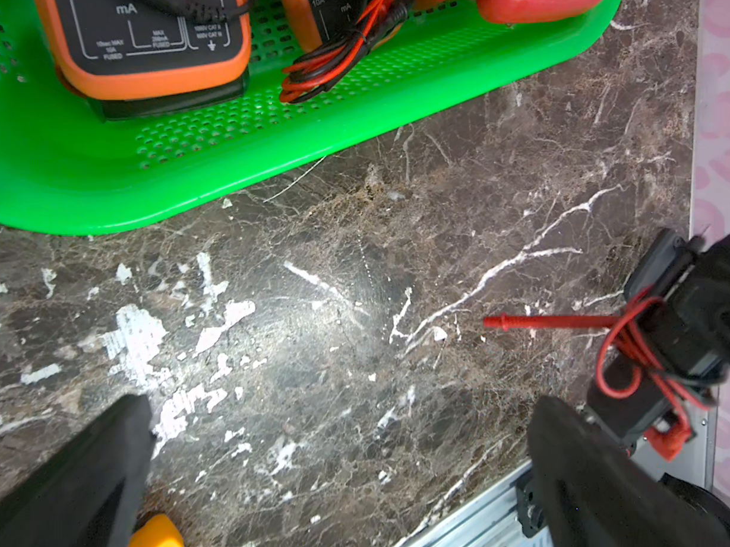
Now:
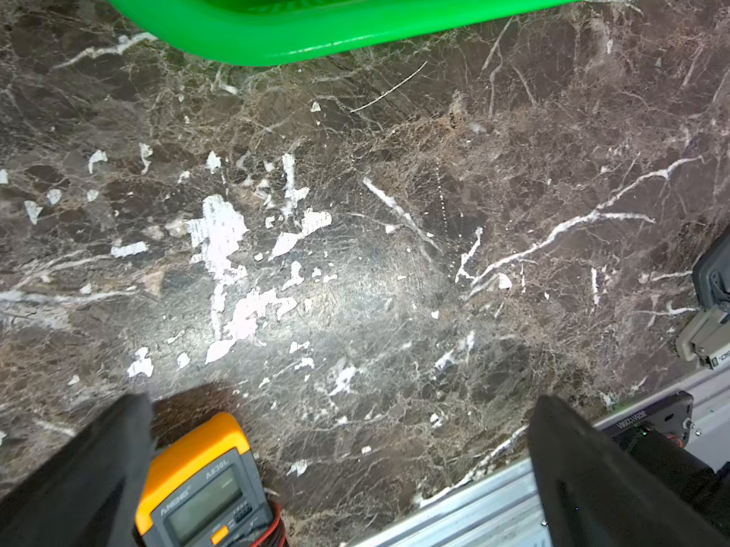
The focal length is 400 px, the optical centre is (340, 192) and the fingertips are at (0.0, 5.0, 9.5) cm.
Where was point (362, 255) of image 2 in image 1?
[291, 335]
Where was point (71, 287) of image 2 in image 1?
out of view
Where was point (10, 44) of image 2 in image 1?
out of view
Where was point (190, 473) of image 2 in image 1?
out of view
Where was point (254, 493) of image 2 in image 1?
out of view
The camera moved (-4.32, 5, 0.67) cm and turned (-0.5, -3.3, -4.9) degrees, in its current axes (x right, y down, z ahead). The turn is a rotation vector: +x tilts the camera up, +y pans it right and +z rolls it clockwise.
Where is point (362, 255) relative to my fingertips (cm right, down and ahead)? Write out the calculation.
Same point in image 1: (291, 335)
Lens distortion: small, but non-square pixels can throw off triangulation
Depth by eye: about 28.8 cm
Right of the camera: about 1.6 cm
Down from the camera: about 4.3 cm
Offset = (right, down, depth) - fingertips = (1.6, 4.3, 28.8) - (0.0, 5.0, 9.5) = (1.6, -0.7, 19.3) cm
Would closing now pinch that exact spot? no
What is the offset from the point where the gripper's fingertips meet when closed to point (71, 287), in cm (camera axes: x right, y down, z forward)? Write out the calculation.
Same point in image 1: out of view, so can't triangulate
Depth by eye: about 22.5 cm
Right of the camera: about -15.1 cm
Down from the camera: about 5.0 cm
Offset = (right, down, depth) - fingertips = (-15.1, 5.0, 22.5) - (0.0, 5.0, 9.5) = (-15.1, 0.0, 13.0) cm
Would closing now pinch that exact spot? no
